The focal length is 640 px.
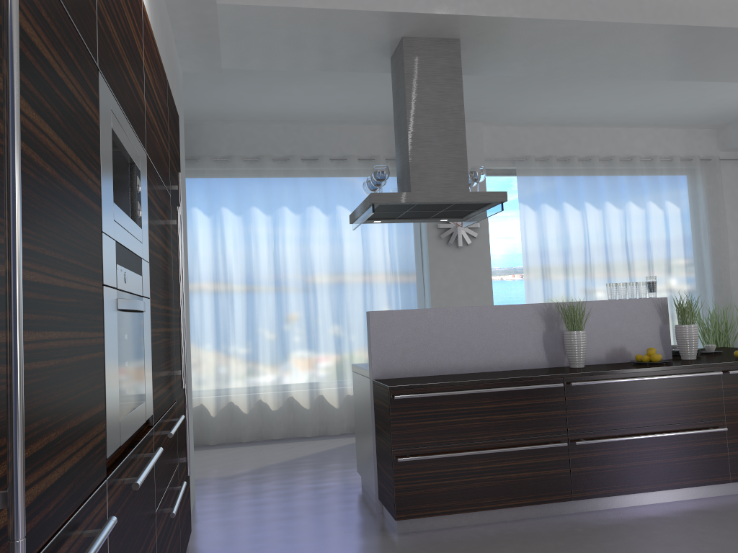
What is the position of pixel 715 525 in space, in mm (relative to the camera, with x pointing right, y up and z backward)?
(1932, -1394, -3566)

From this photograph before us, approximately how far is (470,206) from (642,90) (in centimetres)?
324

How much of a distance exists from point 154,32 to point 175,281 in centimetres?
127

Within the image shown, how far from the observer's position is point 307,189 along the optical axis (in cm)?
719

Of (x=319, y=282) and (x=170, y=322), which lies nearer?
(x=170, y=322)

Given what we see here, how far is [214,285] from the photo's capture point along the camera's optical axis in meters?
6.85

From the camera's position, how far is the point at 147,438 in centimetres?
214

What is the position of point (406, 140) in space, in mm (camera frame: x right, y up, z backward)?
(263, 948, -4435)

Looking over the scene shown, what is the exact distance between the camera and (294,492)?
4.73 m

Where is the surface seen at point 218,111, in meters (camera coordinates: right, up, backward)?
(-1.58, 1.73, -6.71)

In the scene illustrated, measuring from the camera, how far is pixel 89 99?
148 cm

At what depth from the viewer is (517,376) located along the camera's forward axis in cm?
392

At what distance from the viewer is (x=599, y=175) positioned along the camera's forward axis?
7.85 m

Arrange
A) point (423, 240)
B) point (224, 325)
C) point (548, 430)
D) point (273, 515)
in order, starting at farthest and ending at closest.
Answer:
point (423, 240), point (224, 325), point (273, 515), point (548, 430)

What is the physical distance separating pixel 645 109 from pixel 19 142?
302 inches

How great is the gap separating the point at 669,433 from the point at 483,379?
1241 millimetres

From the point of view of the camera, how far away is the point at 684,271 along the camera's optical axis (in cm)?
797

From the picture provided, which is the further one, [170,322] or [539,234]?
[539,234]

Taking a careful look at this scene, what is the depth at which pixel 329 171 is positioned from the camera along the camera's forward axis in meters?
7.19

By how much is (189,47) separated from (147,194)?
8.19ft

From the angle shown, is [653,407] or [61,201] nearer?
[61,201]

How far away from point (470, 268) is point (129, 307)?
5882mm

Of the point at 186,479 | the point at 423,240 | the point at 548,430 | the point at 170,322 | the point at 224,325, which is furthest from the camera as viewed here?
the point at 423,240
